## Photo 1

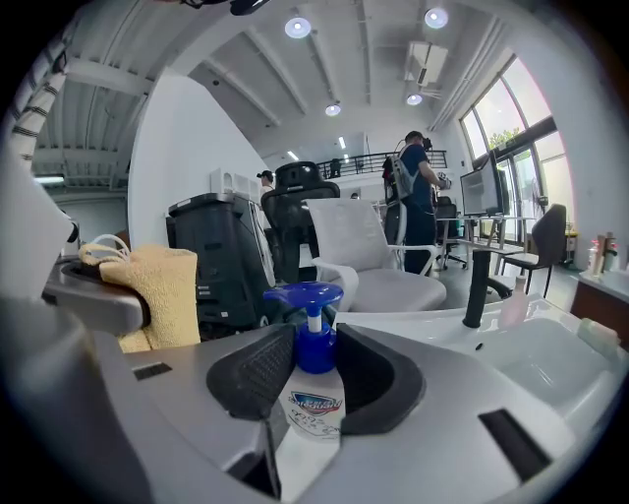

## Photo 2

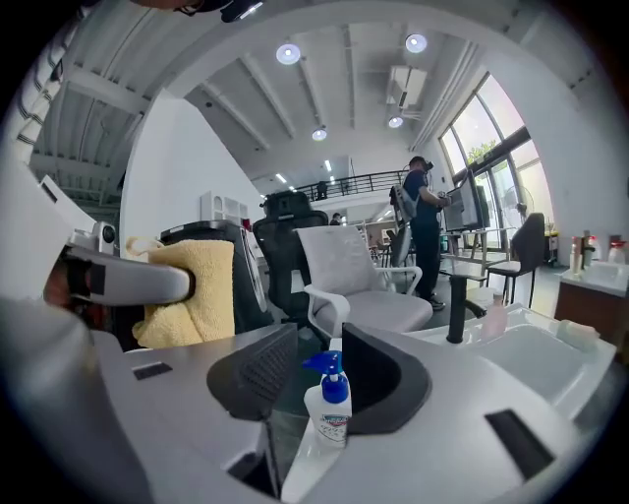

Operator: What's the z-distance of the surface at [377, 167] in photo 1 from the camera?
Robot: Approximately 481.5 cm.
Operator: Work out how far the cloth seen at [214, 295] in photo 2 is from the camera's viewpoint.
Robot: Approximately 9.8 cm.
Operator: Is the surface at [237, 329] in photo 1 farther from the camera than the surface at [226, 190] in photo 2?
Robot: No.
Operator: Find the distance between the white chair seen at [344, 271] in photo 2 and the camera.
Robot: Approximately 84.2 cm.
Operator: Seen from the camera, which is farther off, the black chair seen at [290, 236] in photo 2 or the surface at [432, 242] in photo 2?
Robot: The surface at [432, 242] in photo 2.
